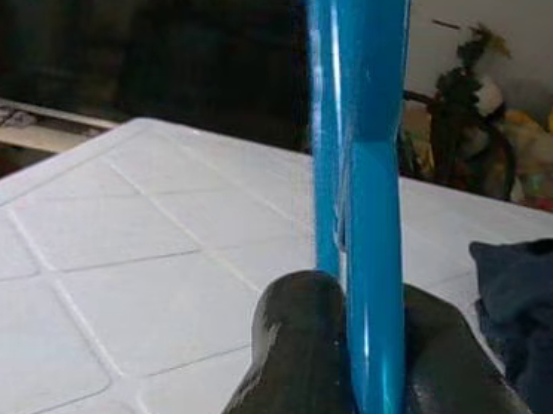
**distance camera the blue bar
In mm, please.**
about 74 mm

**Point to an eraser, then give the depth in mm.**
not in frame

